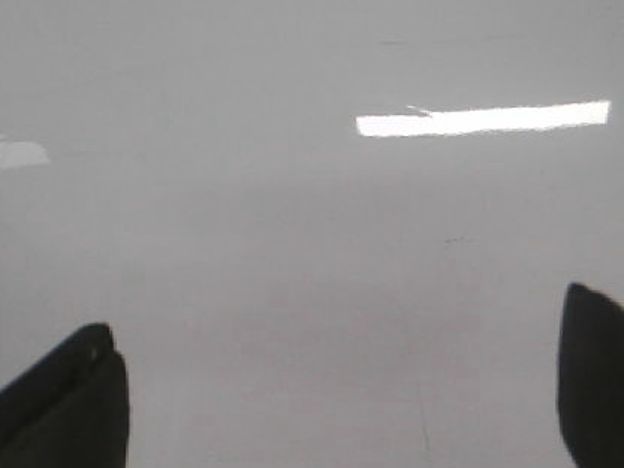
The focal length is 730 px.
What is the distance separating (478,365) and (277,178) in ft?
0.45

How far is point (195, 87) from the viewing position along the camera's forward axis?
1.235ft

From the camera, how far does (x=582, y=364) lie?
0.353ft

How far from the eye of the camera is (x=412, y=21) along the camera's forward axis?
1.174 ft

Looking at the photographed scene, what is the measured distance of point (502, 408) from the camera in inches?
14.53

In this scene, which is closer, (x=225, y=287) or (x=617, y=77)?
(x=617, y=77)

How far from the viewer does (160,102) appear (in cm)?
38.0

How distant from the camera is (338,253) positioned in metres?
0.37

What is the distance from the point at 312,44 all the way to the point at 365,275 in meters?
0.12

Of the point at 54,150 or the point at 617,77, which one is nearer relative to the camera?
the point at 617,77

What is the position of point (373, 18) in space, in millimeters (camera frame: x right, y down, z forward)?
(31, -108, 360)

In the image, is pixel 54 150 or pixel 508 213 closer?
pixel 508 213

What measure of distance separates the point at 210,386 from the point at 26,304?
4.23 inches

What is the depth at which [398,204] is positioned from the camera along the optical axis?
0.37 metres

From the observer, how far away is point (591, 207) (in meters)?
0.35

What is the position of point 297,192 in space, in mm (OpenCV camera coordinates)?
(-8, -21, 374)

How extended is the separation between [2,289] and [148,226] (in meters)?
0.09

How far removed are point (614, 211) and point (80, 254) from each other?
271mm

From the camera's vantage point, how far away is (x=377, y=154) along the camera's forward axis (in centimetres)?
36.7

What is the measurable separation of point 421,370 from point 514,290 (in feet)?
0.20

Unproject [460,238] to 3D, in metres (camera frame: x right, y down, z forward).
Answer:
(0.073, 0.002, 0.365)
